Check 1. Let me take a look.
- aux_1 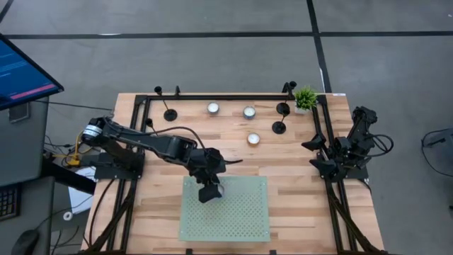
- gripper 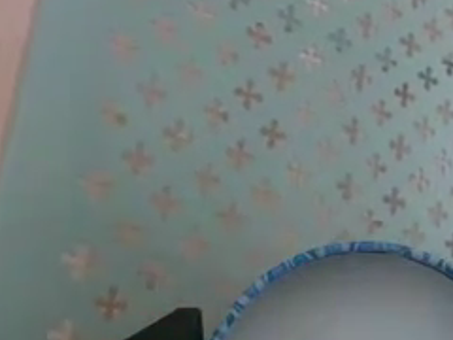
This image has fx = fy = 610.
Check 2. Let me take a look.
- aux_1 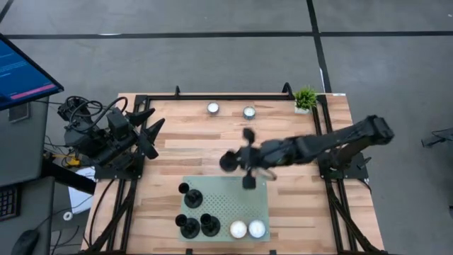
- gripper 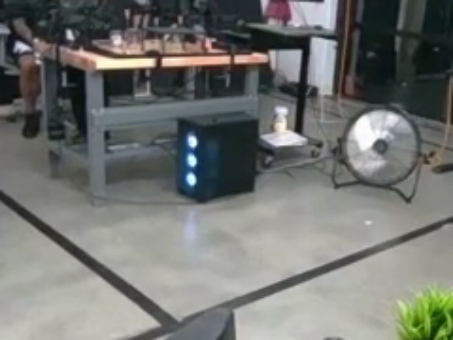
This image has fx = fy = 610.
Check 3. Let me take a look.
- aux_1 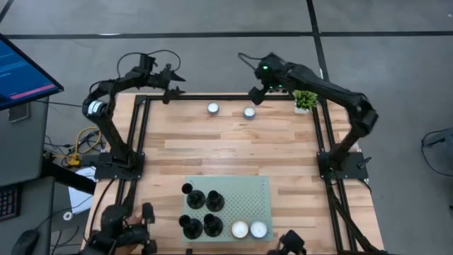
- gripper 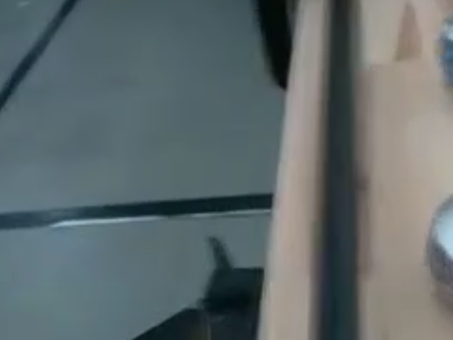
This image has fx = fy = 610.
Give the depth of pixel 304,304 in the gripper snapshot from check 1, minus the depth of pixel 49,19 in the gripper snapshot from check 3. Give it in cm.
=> -287.9 cm
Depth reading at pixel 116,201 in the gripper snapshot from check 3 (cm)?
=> 181.5 cm
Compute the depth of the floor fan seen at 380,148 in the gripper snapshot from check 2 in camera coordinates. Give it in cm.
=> 400.8 cm
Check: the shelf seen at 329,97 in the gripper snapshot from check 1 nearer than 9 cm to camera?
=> no
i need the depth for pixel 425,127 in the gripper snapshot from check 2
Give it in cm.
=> 504.4 cm
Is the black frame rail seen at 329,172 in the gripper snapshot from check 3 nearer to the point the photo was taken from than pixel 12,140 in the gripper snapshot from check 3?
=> yes
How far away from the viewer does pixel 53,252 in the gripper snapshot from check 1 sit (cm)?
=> 14.3 cm
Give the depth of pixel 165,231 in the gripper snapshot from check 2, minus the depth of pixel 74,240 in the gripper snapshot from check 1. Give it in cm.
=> 323.7 cm
